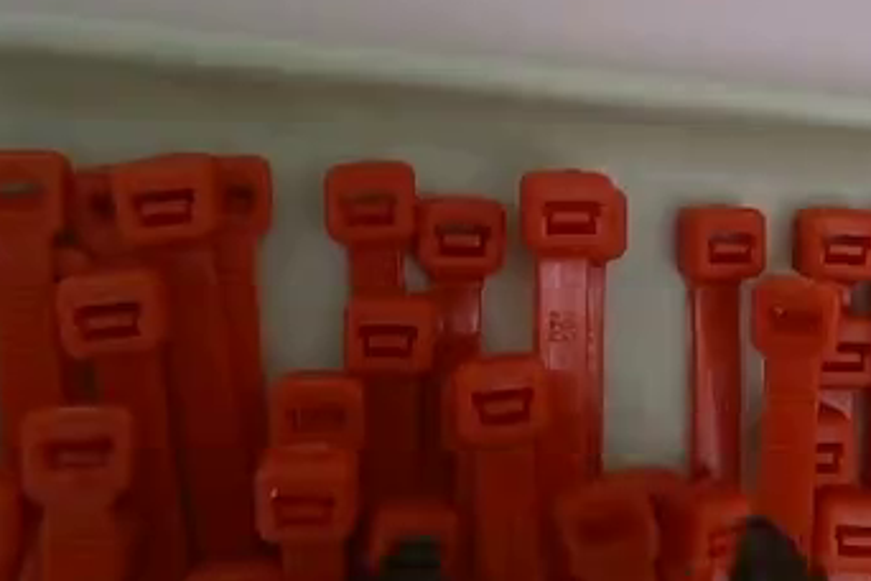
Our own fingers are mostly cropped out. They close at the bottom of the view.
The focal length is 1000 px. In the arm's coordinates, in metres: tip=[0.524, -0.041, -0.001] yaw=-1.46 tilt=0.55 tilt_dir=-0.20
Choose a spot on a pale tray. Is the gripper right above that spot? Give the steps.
Pale tray: pixel (510, 95)
Spot straight below the gripper: (588, 576)
Error right in the image ~ -0.007 m
Error up in the image ~ 0.048 m
Image right, in the arm's axes = (cos(yaw), sin(yaw)) = (cos(-1.46), sin(-1.46)) = (0.111, -0.994)
Image up, in the arm's axes = (-sin(yaw), cos(yaw)) = (0.994, 0.111)
Move = error right * image right + error up * image up = -0.007 * (0.111, -0.994) + 0.048 * (0.994, 0.111) = (0.047, 0.012) m
Goal = tip + move = (0.524, -0.041) + (0.047, 0.012) = (0.571, -0.029) m
Distance to move = sqrt(0.047**2 + 0.012**2) = 0.049 m
Lined up (within 0.02 m)? 0.049 >= 0.02, so no
